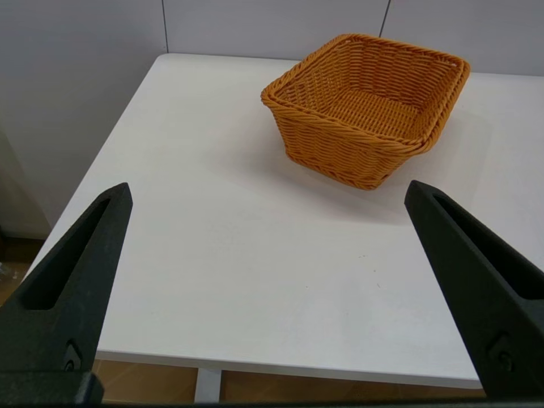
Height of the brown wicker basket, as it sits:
89 millimeters
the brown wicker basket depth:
548 millimeters
